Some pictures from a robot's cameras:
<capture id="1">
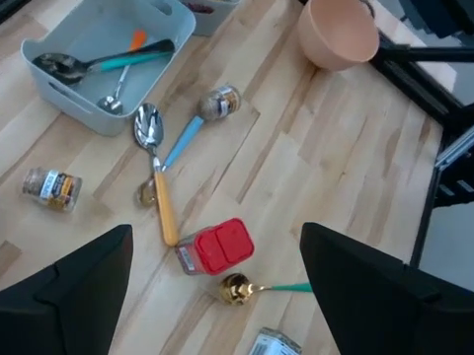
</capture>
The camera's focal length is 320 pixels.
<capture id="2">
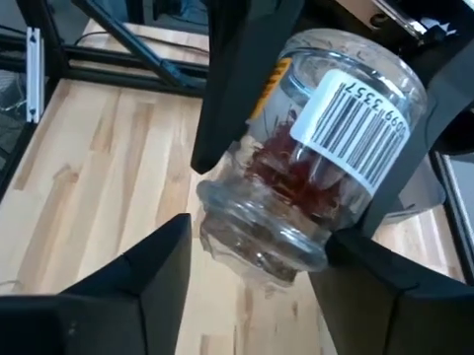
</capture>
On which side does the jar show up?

Right.

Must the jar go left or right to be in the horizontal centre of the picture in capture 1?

Right.

